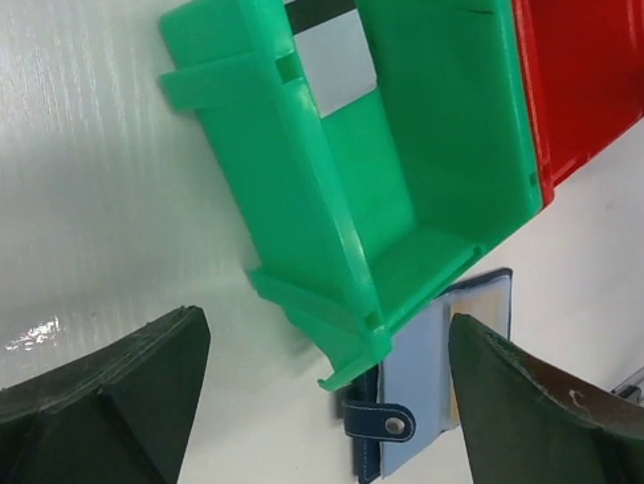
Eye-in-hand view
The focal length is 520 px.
[INFO] the point at (8, 212) depth estimate (inches): 6.9
[INFO] measured distance the point at (623, 169) to the point at (211, 236) (inches): 16.4
[INFO] depth reading for the point at (407, 65) (inches): 9.9
[INFO] distance camera to the point at (488, 214) (inches): 10.0
